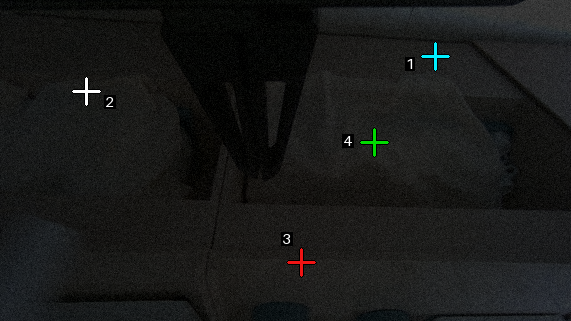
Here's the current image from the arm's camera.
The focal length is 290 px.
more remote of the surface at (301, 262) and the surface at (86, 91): the surface at (86, 91)
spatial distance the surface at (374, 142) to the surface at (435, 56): 46.0 cm
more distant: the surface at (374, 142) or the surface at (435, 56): the surface at (435, 56)
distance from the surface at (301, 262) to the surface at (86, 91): 70.8 cm
